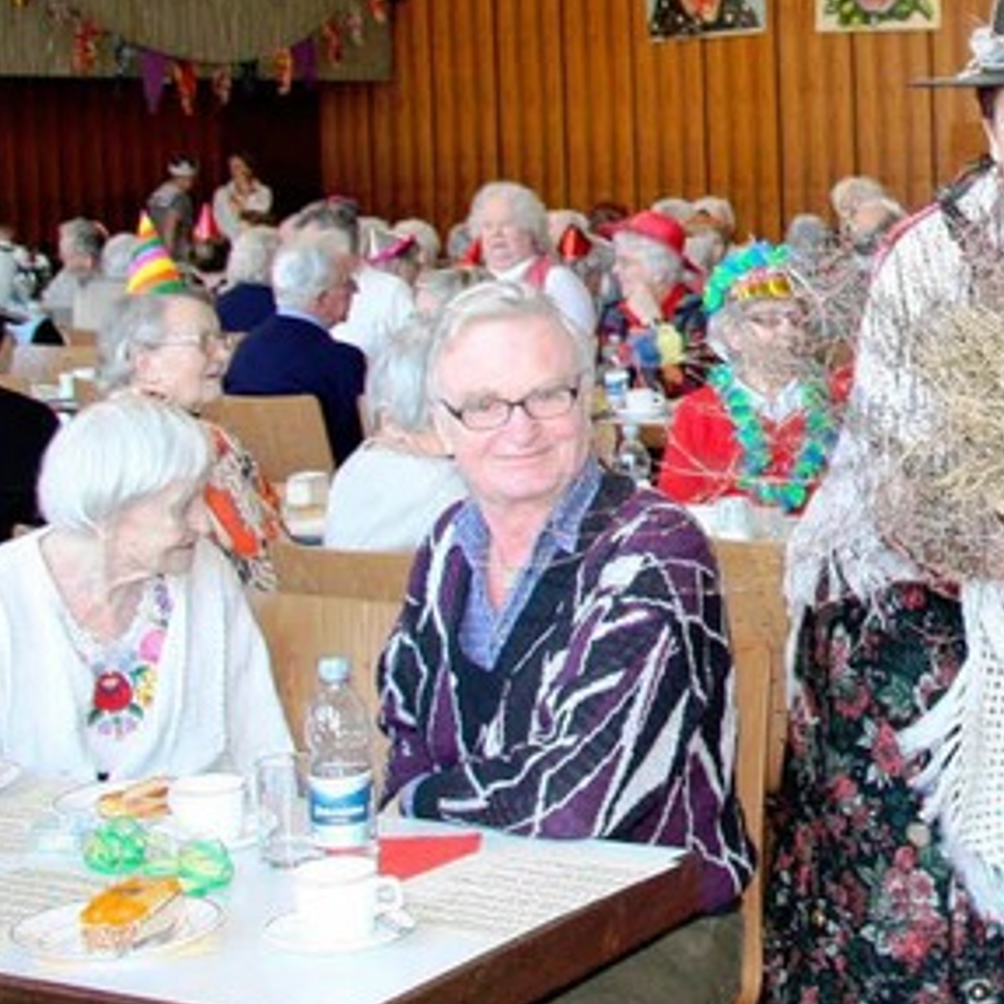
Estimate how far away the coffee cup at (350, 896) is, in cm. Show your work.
Edges: (289, 918), (411, 918)
Real size ≈ 11.2 cm
Size in pixels = 411 - 289 = 122 px
Focal length ≈ 2620 px
Depth = focal length * real size / size in pixels = 2620 * 11.2 / 122 = 240.5 cm
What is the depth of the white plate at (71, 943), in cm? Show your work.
Edges: (12, 936), (220, 925)
Real size ≈ 19.6 cm
Size in pixels = sqrt((220 - 12)^2 + (936 - 925)^2) = 208 px
Depth = focal length * real size / size in pixels = 2620 * 19.6 / 208 = 246.9 cm
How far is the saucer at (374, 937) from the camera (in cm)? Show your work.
Edges: (265, 934), (413, 928)
Real size ≈ 13.8 cm
Size in pixels = sqrt((413 - 265)^2 + (934 - 928)^2) = 148 px
Depth = focal length * real size / size in pixels = 2620 * 13.8 / 148 = 244.3 cm
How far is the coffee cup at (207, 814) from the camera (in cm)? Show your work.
Edges: (167, 807), (248, 807)
Real size ≈ 8.7 cm
Size in pixels = 248 - 167 = 81 px
Depth = focal length * real size / size in pixels = 2620 * 8.7 / 81 = 281.4 cm
